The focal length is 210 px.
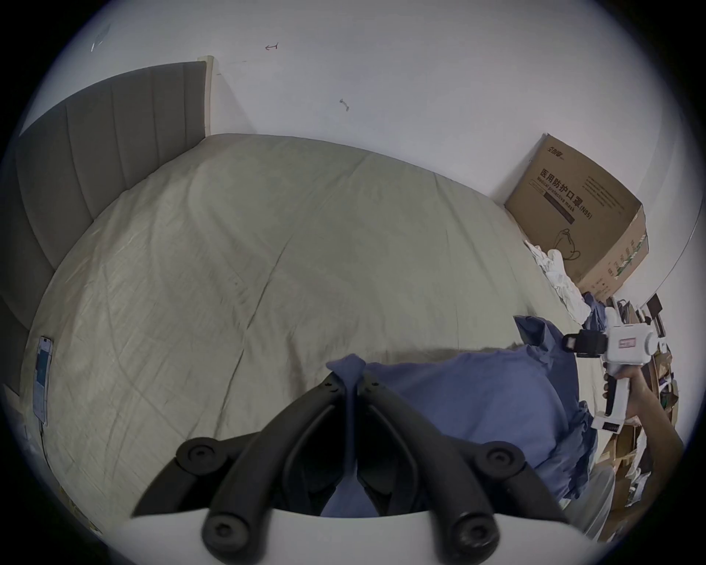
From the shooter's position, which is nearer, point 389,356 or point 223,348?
point 223,348

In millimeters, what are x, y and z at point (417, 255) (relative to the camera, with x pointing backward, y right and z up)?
(-361, 115, 51)

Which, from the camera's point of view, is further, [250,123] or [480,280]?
[250,123]

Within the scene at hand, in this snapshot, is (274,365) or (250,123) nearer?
(274,365)

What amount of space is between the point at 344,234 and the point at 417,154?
2.297 ft

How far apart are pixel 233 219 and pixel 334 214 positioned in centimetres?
18.2

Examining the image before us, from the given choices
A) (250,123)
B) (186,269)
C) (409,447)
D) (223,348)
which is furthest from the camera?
(250,123)

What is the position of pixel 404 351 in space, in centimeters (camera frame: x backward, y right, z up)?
(-23.7, 6.1, -8.2)

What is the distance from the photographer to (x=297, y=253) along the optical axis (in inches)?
11.51

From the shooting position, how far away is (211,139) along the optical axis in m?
0.579

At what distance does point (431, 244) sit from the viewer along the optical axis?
396mm

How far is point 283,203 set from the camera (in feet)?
1.194

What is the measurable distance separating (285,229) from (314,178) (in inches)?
8.61

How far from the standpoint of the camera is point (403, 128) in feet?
2.241

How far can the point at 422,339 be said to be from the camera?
0.254 metres

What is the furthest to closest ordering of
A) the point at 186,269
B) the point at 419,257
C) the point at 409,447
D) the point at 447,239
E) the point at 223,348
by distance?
the point at 447,239
the point at 419,257
the point at 186,269
the point at 223,348
the point at 409,447

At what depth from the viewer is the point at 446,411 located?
0.595ft

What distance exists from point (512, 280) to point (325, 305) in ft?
1.488

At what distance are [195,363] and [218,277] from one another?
114mm

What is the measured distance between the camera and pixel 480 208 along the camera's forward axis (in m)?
0.673

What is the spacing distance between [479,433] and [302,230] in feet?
1.236

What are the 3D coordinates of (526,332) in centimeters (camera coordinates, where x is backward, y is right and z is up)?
(-31.1, 34.0, -9.6)

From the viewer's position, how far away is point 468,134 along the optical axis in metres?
0.663
